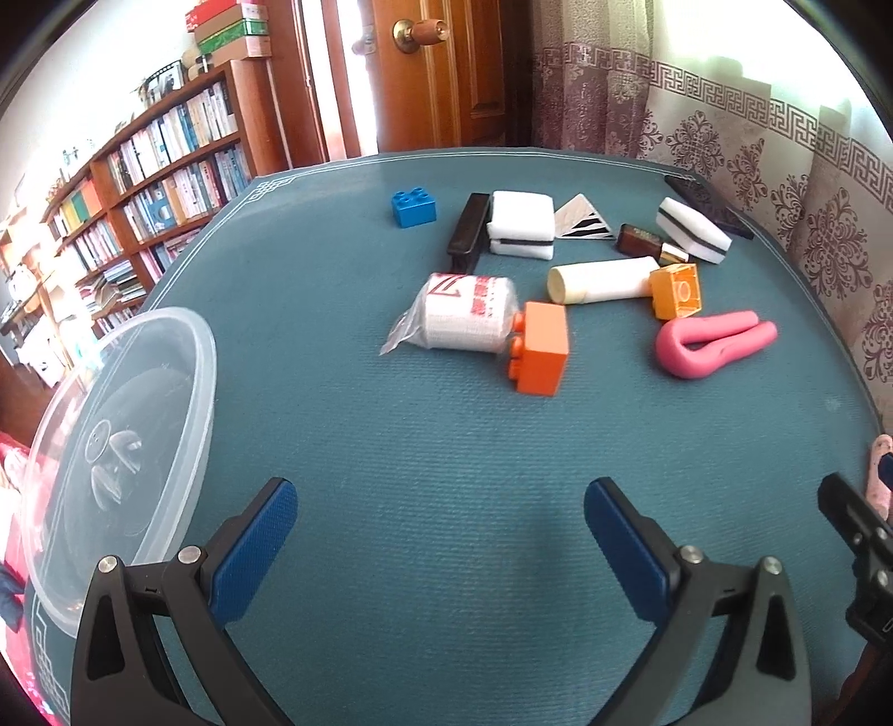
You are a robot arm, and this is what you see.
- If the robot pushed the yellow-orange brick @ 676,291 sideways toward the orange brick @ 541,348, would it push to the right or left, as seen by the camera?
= left
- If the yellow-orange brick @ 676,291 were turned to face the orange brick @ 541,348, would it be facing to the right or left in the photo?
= left
